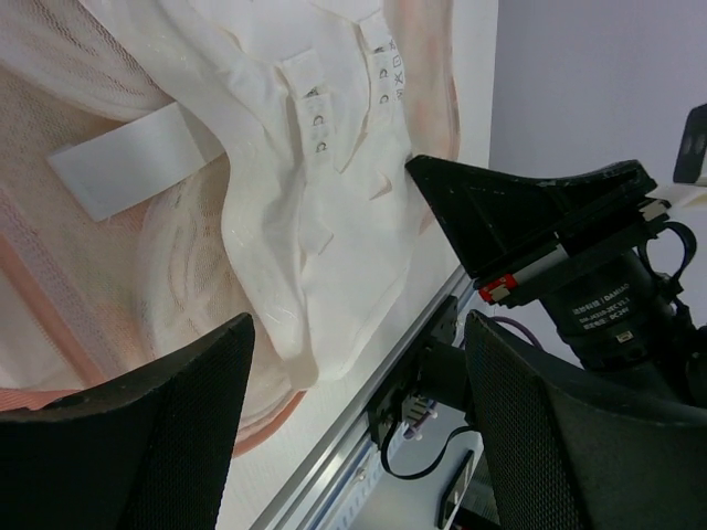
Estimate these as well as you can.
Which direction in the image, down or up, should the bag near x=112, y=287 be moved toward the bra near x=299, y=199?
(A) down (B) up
(B) up

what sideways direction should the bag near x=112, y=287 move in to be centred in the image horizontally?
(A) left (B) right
(B) right

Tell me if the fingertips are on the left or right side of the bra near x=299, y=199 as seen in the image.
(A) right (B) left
(A) right

